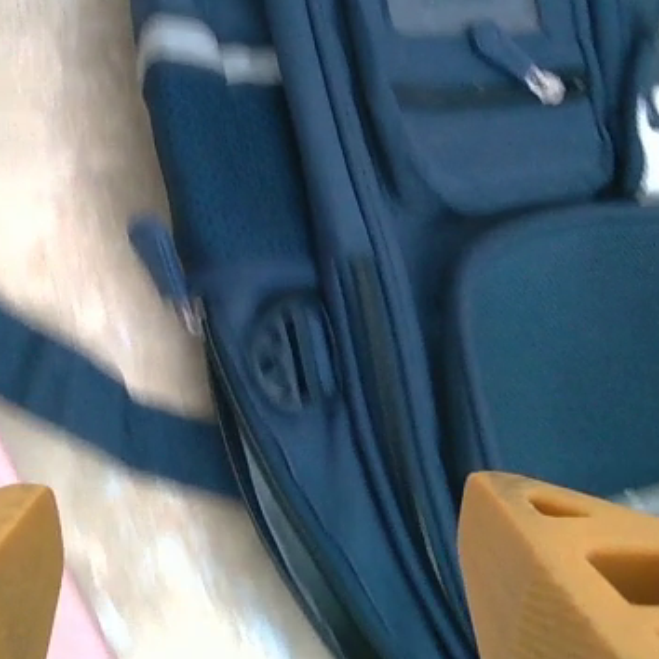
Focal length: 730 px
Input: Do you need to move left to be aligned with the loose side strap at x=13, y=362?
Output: Yes.
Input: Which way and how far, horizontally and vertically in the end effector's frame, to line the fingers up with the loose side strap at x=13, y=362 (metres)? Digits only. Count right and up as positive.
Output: (-0.07, -0.05)
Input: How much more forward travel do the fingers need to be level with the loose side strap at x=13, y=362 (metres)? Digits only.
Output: 0.10
